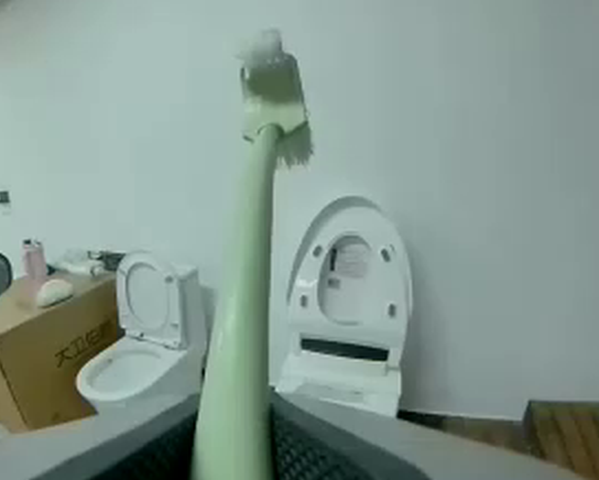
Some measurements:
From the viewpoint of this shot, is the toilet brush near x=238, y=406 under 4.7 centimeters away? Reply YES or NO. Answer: NO.
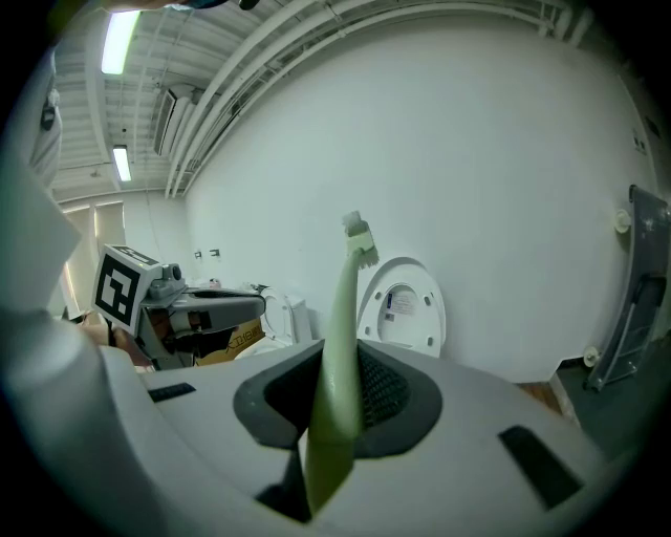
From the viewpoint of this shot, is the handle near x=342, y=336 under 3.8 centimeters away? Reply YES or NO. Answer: NO.
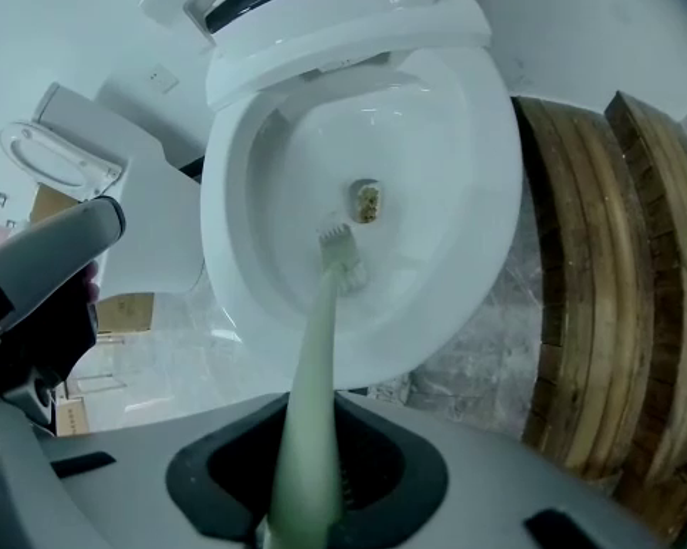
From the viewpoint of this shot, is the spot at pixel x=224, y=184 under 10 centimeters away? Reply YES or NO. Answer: NO.
